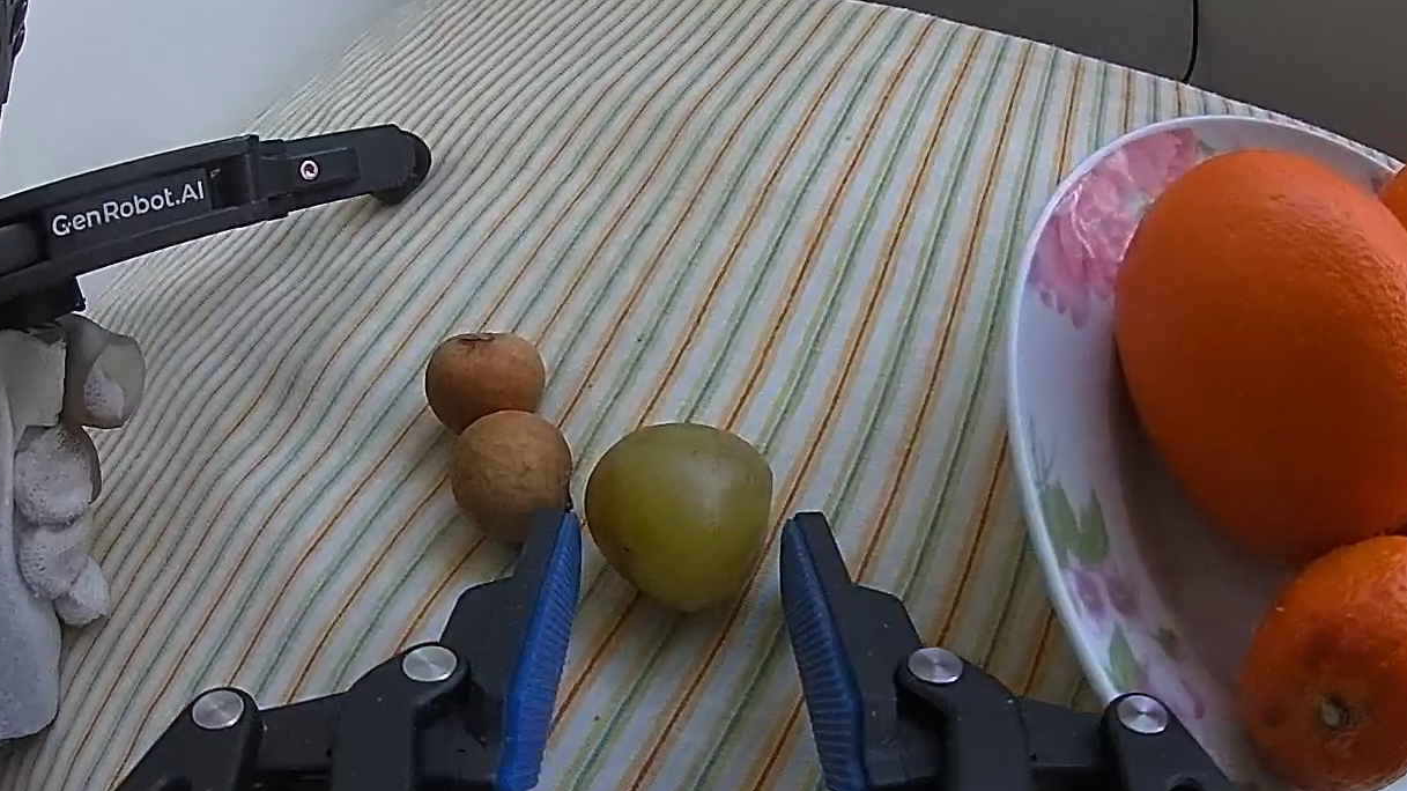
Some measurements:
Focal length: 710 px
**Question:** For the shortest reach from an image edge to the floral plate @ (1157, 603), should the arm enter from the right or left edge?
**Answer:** right

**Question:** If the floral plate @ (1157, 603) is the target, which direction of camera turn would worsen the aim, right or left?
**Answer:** left

